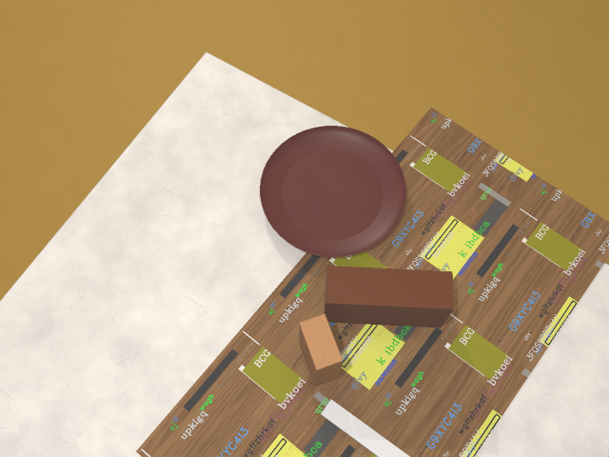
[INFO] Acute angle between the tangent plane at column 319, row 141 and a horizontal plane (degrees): 18 degrees
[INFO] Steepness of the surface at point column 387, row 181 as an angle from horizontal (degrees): 17 degrees
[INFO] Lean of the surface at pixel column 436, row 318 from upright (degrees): 0 degrees
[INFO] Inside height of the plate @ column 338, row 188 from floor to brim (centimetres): 1.5 centimetres
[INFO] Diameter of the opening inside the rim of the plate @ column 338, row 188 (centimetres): 21.1 centimetres
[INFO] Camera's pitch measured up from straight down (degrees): 23 degrees
